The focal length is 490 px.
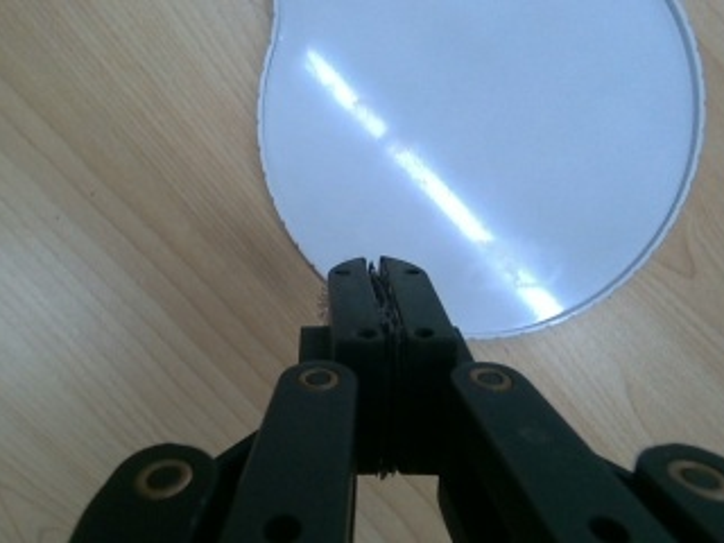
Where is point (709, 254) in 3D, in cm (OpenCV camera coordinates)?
(14.3, -0.7, 21.1)

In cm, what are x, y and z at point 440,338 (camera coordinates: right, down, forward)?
(1.3, 1.1, 8.2)

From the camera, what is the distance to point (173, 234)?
0.662ft

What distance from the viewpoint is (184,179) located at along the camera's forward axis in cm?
20.0

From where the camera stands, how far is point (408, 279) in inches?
4.33

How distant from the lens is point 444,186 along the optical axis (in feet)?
0.639

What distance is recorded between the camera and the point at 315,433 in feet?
0.198

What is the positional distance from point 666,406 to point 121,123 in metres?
0.258

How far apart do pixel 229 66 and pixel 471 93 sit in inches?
3.86

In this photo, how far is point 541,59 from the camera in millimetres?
195

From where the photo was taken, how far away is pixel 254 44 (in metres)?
0.197

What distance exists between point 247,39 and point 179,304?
0.370ft

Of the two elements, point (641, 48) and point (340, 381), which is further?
point (641, 48)

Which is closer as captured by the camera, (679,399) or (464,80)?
(464,80)

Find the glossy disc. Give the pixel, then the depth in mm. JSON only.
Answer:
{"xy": [487, 136], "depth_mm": 196}

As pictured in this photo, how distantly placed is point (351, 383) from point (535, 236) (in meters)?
0.145

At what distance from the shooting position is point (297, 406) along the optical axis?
6.6 centimetres

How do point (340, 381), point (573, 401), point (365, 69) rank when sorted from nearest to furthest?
point (340, 381) → point (365, 69) → point (573, 401)
